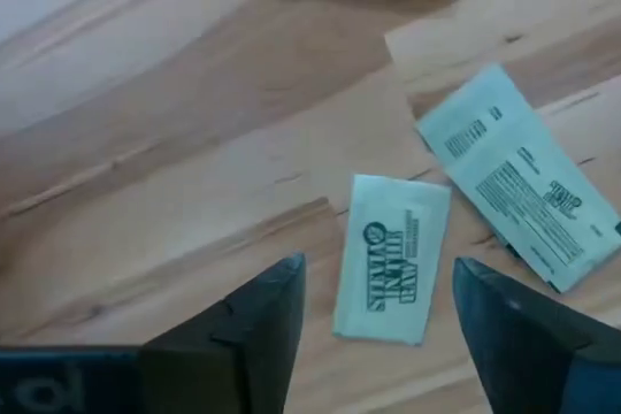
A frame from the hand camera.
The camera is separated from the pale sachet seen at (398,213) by 13.4 cm.
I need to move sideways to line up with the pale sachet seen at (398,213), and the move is 0.7 cm to the right.
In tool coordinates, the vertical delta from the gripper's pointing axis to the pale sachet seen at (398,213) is 0.8 cm up.
